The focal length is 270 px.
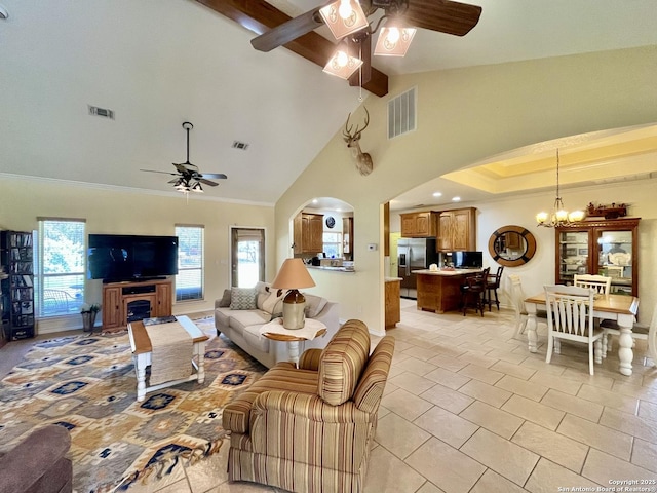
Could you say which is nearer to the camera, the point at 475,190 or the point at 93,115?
the point at 93,115

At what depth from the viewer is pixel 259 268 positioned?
23.0ft

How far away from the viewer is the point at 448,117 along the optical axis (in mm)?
3441

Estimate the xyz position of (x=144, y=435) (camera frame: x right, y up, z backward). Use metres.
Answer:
(-1.46, -1.50, -2.11)

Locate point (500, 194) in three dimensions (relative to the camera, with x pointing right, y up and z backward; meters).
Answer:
(3.89, 1.17, -6.00)

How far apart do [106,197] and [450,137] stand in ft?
19.8

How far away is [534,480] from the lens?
5.53 ft

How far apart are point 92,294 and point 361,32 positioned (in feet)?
19.9

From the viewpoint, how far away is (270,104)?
13.6 feet

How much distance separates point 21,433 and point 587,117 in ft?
18.1

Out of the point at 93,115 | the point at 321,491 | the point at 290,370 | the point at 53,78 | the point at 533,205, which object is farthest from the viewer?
the point at 533,205

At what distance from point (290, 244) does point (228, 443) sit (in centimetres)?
485

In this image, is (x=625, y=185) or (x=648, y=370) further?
(x=625, y=185)

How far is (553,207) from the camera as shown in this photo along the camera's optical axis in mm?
5645

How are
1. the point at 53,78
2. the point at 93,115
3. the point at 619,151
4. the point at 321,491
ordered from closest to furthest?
the point at 321,491 → the point at 53,78 → the point at 93,115 → the point at 619,151

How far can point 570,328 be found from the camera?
3.20m

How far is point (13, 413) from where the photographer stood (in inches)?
93.4

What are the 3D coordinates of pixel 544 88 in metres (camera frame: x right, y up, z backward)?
(2.15, 1.57, -2.64)

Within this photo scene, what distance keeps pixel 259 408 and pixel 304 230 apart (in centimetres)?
656

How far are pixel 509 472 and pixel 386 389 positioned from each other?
1.19m

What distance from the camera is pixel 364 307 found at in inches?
185

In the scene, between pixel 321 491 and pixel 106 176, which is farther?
pixel 106 176

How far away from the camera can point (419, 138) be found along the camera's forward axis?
381 cm
